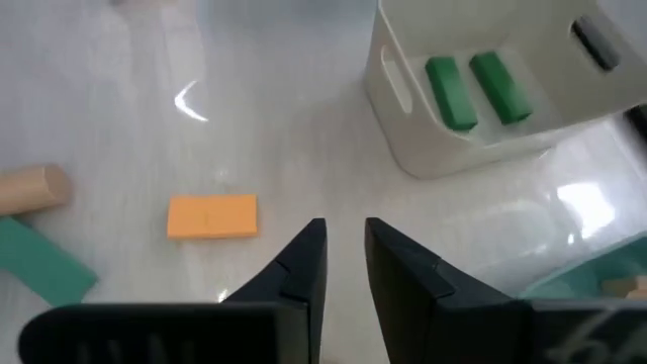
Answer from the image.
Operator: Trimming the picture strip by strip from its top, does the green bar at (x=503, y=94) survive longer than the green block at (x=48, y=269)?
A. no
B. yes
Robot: A.
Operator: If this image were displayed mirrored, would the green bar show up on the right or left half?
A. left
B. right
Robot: A.
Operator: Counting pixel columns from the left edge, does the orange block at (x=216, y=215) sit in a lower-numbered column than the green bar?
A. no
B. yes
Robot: B.
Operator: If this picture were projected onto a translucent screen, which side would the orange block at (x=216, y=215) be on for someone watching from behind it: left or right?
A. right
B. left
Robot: A.
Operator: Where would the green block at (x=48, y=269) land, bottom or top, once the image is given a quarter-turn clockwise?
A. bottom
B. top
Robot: B.
